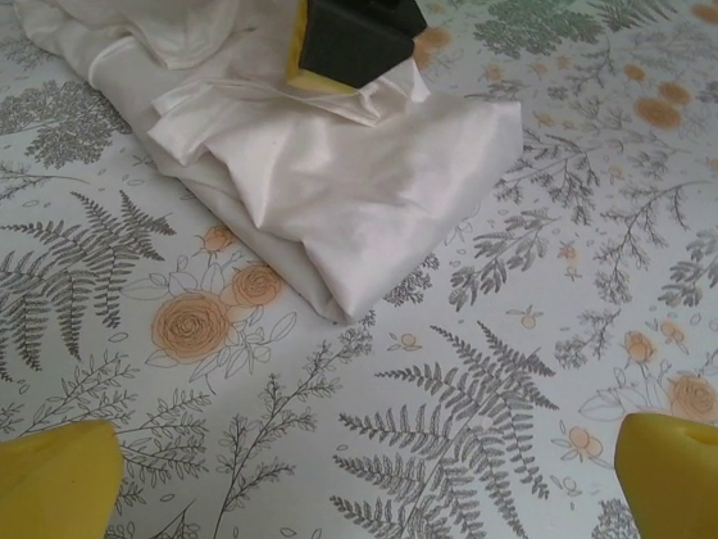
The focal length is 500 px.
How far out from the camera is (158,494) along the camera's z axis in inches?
8.64

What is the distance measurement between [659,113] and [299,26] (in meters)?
0.338

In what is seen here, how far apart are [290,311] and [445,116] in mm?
155

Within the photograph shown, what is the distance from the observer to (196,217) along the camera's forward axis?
30.2cm

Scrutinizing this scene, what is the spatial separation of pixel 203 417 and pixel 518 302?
7.31 inches

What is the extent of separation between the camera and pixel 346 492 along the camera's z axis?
229mm

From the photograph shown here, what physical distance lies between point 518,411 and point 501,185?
0.160m

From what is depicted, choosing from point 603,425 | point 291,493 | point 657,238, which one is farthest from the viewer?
point 657,238

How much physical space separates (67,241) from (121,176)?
0.180 feet

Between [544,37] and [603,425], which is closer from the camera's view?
[603,425]

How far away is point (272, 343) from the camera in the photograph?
0.264 m

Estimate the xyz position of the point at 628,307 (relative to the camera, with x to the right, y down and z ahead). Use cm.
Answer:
(16.5, 2.3, 30.4)

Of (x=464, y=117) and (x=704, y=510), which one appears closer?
(x=704, y=510)

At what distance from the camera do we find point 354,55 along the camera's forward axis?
232 millimetres

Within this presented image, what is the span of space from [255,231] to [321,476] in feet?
0.451

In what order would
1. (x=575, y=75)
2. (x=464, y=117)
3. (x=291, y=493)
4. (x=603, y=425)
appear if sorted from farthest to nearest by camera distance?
(x=575, y=75)
(x=464, y=117)
(x=603, y=425)
(x=291, y=493)

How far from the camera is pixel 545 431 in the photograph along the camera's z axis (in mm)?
255

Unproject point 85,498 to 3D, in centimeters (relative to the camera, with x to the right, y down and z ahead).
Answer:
(-4.7, 3.9, 8.5)

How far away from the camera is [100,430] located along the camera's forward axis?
9.0cm

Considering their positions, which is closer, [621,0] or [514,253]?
[514,253]

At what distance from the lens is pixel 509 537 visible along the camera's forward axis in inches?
8.92

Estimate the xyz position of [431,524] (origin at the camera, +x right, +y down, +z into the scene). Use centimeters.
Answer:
(3.3, 11.4, 22.6)

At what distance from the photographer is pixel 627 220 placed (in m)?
0.344
